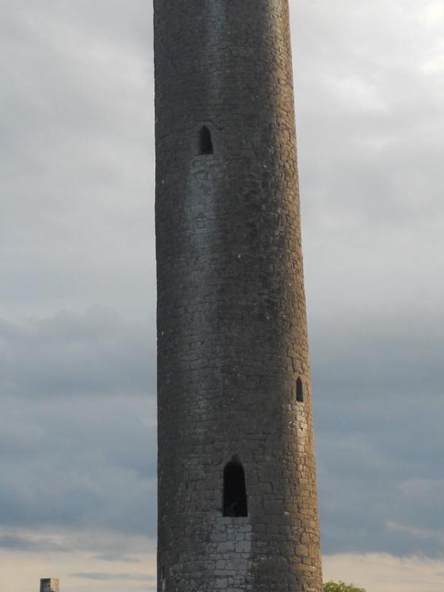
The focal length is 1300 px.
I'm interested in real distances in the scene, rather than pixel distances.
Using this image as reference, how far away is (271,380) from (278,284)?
2.09 metres

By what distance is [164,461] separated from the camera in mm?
27155

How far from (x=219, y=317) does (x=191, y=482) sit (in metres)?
3.44

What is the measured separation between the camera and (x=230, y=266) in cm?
2693

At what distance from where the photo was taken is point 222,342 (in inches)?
1047

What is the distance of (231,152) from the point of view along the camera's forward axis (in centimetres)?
2764

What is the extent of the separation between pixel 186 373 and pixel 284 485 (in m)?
3.07

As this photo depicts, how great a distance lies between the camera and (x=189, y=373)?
88.2ft

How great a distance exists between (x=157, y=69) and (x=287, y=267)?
17.8ft

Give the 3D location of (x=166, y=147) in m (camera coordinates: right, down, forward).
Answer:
(-1.20, -3.21, 28.37)

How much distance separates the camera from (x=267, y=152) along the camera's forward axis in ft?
91.7

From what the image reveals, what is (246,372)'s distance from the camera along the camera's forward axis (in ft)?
87.0

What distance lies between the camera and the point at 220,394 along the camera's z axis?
26.4m

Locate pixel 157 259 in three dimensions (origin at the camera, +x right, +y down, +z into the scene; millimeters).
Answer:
(-1394, -784, 28213)

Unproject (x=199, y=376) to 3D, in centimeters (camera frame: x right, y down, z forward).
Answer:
(-47, 165, 2671)

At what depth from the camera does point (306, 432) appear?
89.6ft

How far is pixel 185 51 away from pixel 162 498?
31.5 feet

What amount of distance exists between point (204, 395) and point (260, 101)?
21.2 feet
